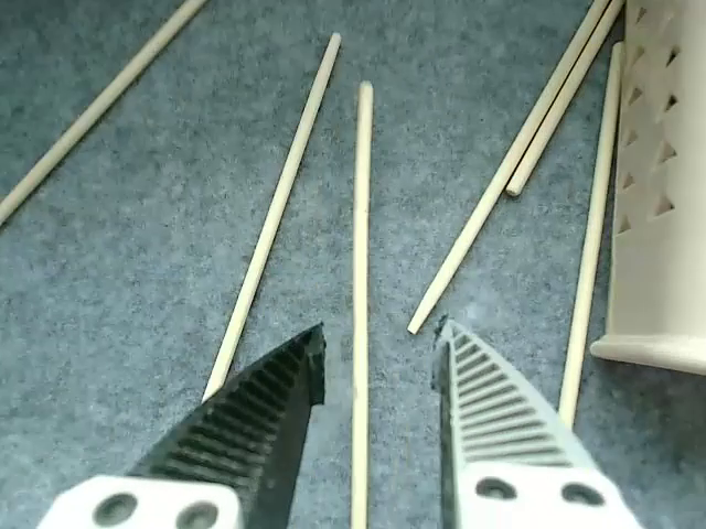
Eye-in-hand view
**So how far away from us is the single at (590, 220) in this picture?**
About 0.237 meters.

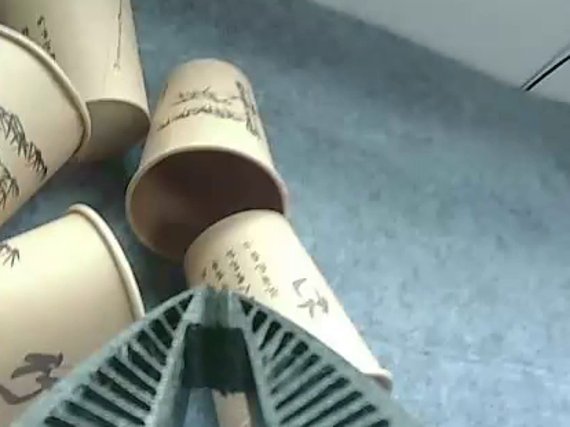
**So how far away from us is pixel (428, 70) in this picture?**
About 0.580 meters.

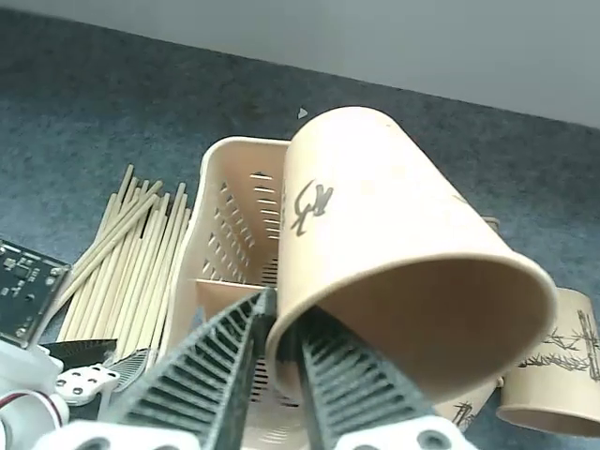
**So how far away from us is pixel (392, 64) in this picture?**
About 0.445 meters.

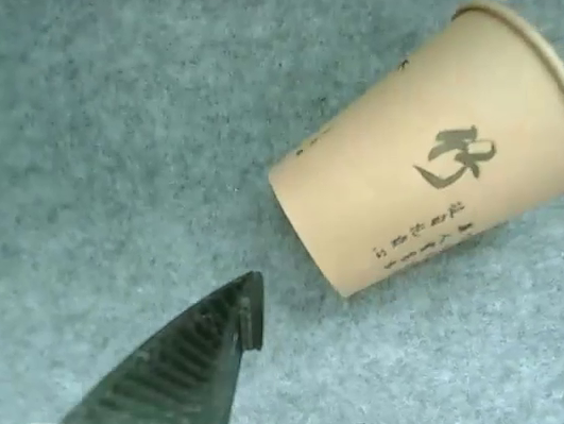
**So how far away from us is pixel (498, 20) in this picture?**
About 0.141 meters.

